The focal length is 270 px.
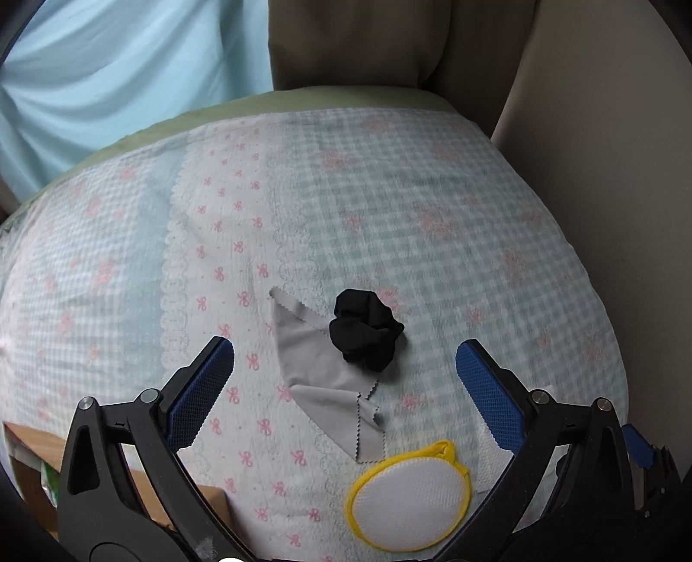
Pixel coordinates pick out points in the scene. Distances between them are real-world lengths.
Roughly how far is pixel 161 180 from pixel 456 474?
507 mm

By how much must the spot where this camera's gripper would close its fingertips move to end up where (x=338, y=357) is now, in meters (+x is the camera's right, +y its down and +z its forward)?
(-0.007, 0.047, 0.095)

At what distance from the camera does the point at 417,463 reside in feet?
0.54

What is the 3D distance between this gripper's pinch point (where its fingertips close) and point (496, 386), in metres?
0.08

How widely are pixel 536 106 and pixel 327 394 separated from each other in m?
0.68

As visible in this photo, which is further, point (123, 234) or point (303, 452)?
point (123, 234)

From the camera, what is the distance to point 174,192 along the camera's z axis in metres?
0.31

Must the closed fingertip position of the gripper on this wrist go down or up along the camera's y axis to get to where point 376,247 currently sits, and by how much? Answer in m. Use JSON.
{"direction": "up", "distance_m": 0.053}

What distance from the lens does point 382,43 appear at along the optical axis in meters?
0.40

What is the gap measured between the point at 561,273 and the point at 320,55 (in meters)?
0.58

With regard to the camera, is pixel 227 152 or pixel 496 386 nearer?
pixel 496 386

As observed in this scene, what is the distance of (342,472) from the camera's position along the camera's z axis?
0.17 metres

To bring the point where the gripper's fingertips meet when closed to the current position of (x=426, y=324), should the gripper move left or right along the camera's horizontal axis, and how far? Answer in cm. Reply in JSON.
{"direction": "right", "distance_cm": 7.6}

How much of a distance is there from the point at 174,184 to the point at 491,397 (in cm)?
41.7

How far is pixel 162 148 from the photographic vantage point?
0.35m

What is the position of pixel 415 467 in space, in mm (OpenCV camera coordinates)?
(56, 164, 163)

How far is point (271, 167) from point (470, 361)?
0.33m

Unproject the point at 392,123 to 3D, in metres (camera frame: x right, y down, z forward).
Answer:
(0.075, -0.232, 0.390)

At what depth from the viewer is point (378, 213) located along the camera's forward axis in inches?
11.90

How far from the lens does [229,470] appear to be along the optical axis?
0.546ft

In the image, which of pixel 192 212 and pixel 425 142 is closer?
pixel 192 212

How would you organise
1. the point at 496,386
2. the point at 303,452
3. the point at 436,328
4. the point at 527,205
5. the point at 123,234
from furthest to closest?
the point at 527,205, the point at 123,234, the point at 436,328, the point at 303,452, the point at 496,386

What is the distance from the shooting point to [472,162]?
359mm

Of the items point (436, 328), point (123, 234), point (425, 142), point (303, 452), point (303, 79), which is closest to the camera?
point (303, 452)

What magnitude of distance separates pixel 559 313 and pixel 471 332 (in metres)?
0.14

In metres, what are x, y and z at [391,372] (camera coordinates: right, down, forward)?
(0.039, 0.095, 0.219)

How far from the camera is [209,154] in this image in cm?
34.2
